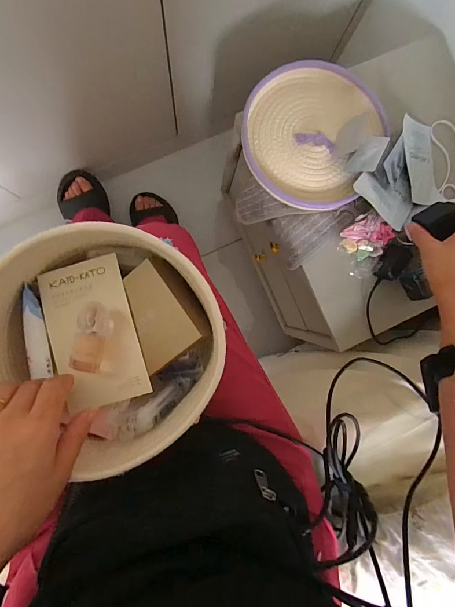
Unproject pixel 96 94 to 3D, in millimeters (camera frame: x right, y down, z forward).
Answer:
(-273, -438, 716)

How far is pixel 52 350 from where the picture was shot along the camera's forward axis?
1.071 feet

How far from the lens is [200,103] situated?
0.727 m

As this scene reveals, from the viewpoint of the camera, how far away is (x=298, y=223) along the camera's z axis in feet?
1.704

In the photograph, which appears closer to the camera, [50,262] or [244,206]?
[50,262]

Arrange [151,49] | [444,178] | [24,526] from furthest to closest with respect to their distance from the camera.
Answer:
1. [151,49]
2. [444,178]
3. [24,526]

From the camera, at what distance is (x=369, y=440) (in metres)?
0.454

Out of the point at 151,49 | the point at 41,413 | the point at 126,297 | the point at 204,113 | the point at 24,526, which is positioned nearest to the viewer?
the point at 24,526

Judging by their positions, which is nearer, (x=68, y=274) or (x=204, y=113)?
(x=68, y=274)

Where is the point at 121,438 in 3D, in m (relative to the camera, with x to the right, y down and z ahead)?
(-0.100, 0.128, 0.317)

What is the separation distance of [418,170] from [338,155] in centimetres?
12.5

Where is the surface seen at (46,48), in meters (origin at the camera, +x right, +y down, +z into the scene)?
(-0.329, -0.462, 0.625)

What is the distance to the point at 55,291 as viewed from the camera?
332 millimetres

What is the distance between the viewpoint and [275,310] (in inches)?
33.80

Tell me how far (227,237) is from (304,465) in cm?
71.3

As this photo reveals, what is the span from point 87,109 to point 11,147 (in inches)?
6.94

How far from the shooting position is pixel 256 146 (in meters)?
0.507

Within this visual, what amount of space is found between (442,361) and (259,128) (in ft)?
1.319

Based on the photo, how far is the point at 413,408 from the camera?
43.6 cm

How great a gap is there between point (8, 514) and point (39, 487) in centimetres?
2.1

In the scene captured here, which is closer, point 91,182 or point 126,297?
point 126,297

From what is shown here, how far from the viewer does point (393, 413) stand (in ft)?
1.475

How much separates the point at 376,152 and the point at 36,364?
1.662 ft
